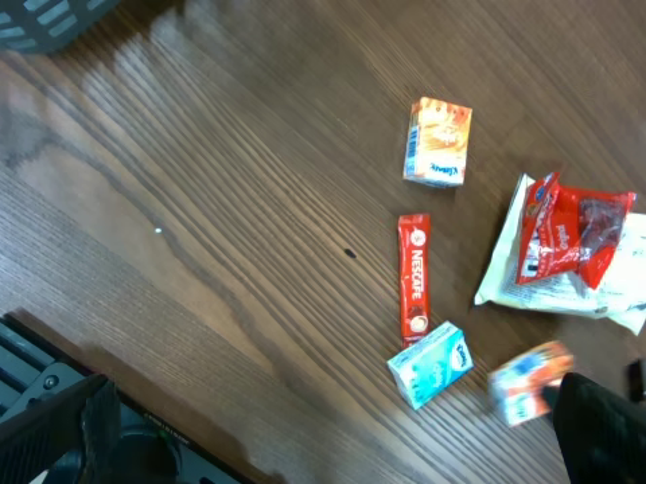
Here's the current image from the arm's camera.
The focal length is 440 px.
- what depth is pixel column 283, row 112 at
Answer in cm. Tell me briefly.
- Close to 39 cm.
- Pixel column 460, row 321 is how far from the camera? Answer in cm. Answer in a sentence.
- Its depth is about 44 cm.
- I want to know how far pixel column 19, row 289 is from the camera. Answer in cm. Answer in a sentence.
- It's about 34 cm away.
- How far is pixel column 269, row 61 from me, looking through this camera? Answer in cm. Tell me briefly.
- About 38 cm from the camera.
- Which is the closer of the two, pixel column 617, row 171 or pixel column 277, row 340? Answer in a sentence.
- That would be pixel column 277, row 340.
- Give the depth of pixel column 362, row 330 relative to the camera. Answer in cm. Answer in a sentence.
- I'd estimate 41 cm.
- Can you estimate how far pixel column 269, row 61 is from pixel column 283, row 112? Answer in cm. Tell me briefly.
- 4 cm or so.
